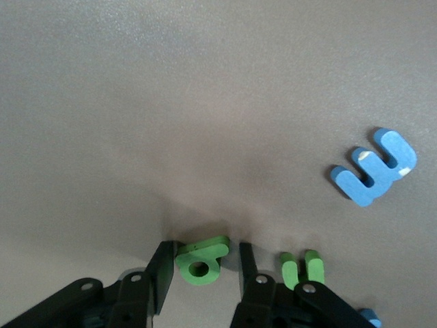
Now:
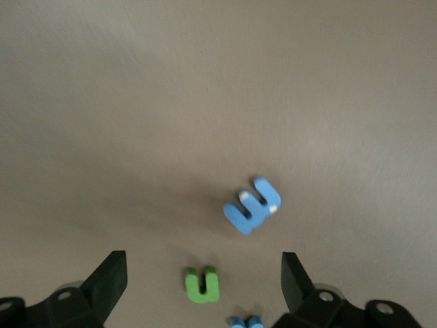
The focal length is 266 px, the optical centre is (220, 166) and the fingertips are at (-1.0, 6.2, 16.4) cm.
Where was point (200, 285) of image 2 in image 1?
[299, 272]
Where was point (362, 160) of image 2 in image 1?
out of view
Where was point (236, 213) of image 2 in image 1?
[351, 179]
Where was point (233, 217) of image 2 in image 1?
[346, 185]
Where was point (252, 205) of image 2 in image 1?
[375, 167]
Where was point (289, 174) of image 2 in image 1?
[427, 123]
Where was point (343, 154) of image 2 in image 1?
out of view
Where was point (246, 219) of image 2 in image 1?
[365, 187]
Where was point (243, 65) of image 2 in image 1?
out of view
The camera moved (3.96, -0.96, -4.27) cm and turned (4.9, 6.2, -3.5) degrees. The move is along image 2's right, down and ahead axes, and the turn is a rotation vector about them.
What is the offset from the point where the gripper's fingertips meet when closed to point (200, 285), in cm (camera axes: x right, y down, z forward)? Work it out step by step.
Same point in image 1: (299, 272)
Lens distortion: small
Corrected for the turn = (299, 272) rotated by (-4.9, -6.2, 3.5) degrees = (264, 300)
Shift in x = 264 - 200 = 64 px
Pixels from centre = 264 - 220 = 44 px
Depth = (focal length * move right - pixels from centre * move ahead) / shift = (266 * 3.96 - 44 * (-4.27)) / 64 = (1053.36 - (-187.88)) / 64 = 1241.24 / 64 = 19.4 cm
Right of the camera = (x - centre x) * depth / focal length = (200 - 220) * 19.4 / 266 = -1.5 cm
Down from the camera = (y - centre y) * depth / focal length = (285 - 166) * 19.4 / 266 = 8.7 cm
From the fingertips = (right, down, depth) - fingertips = (-1.5, 8.7, 19.4) - (-1.0, 6.2, 16.4) = (-0.5, 2.5, 3.0) cm
Between the fingers? no
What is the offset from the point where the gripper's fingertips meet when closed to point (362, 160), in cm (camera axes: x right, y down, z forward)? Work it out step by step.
Same point in image 1: out of view, so can't triangulate
Estimated depth ≈ 18.2 cm
Right of the camera = (x - centre x) * depth / focal length = (362 - 220) * 18.2 / 266 = 9.7 cm
Down from the camera = (y - centre y) * depth / focal length = (160 - 166) * 18.2 / 266 = -0.4 cm
From the fingertips = (right, down, depth) - fingertips = (9.7, -0.4, 18.2) - (-1.0, 6.2, 16.4) = (10.7, -6.6, 1.8) cm
Between the fingers? no
